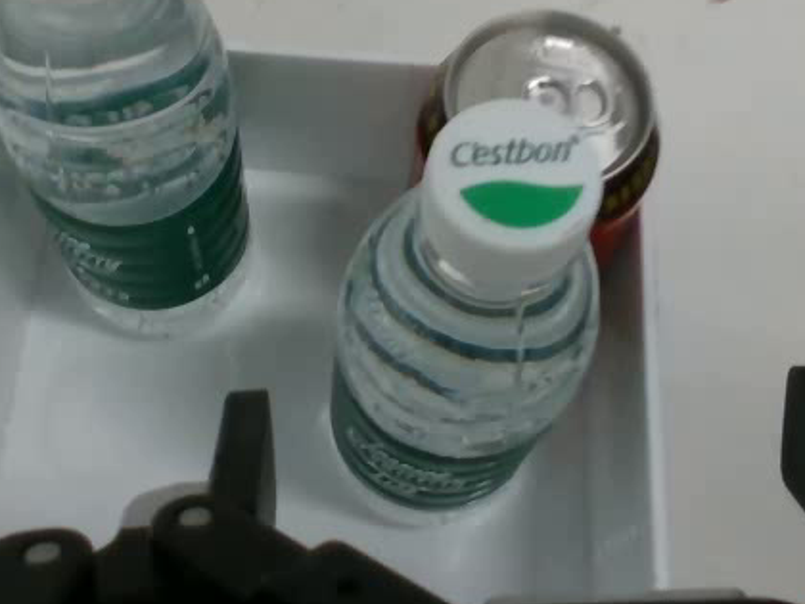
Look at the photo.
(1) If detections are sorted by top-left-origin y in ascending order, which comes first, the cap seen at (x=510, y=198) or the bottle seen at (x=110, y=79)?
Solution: The bottle.
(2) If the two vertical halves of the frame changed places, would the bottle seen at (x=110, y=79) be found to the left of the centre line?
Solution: No.
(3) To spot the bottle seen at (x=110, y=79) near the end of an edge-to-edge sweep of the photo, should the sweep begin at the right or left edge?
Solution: Right.
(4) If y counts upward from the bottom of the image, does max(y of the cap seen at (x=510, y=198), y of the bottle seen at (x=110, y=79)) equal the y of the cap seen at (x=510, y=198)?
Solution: No.
